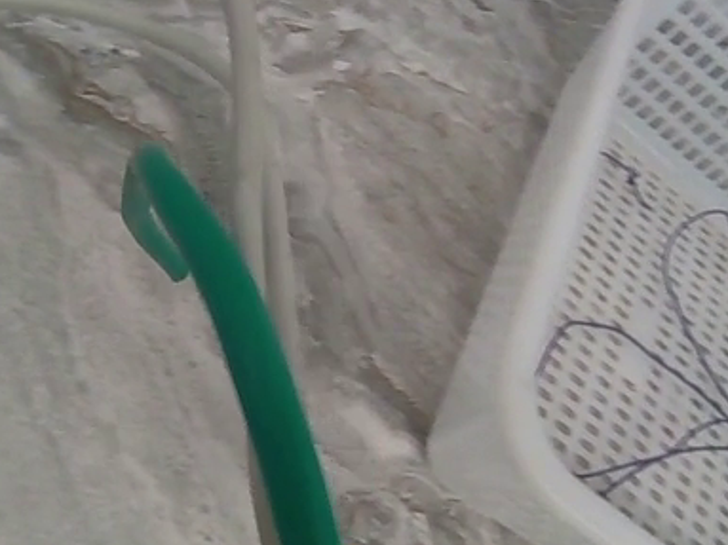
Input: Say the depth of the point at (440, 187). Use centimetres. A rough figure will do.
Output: approximately 39 centimetres
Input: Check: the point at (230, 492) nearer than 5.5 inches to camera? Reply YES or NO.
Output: NO
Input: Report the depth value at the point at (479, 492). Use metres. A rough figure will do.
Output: approximately 0.30 metres
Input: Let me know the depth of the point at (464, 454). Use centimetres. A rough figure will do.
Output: approximately 28 centimetres
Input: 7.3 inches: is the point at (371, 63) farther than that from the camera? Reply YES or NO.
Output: YES
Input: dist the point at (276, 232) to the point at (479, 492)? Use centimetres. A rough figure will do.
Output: approximately 14 centimetres
